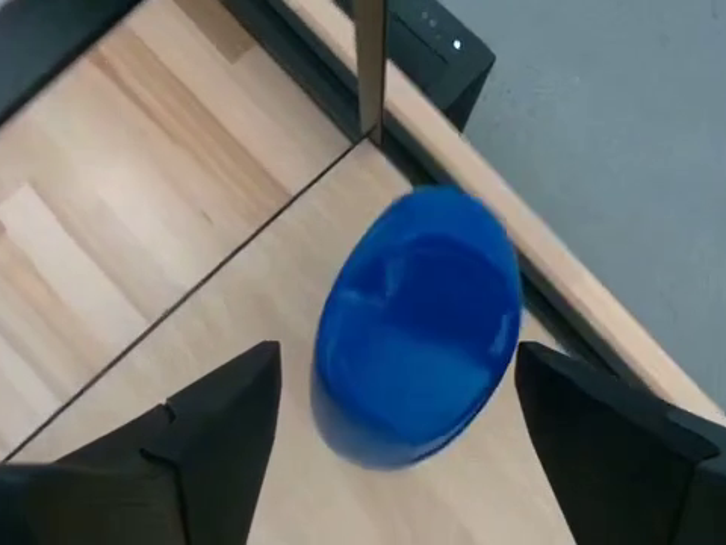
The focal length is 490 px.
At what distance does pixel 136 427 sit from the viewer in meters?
0.066

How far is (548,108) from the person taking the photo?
108.6 centimetres

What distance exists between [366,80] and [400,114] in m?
0.074

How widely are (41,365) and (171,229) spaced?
94 mm

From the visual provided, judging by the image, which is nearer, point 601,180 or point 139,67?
point 139,67

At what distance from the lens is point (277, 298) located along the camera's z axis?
0.193 m

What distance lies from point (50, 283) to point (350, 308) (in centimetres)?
21.1

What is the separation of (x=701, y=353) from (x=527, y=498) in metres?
1.079

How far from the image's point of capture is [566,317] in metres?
0.201

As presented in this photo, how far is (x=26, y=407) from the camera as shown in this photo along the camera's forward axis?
238 mm

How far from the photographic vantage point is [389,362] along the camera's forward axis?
3.83 inches

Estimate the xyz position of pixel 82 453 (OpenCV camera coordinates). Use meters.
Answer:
(-0.035, 0.023, 0.060)

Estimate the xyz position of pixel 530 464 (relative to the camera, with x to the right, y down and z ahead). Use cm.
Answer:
(6.3, 7.3, 18.5)

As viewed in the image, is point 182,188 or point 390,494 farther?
point 182,188

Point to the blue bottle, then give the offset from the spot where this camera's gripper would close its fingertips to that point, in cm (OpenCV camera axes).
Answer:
[418,324], offset (0.2, -0.9, -1.2)

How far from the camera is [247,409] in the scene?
0.264 feet

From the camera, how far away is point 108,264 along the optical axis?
0.242 m

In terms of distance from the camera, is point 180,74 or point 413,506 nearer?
point 413,506
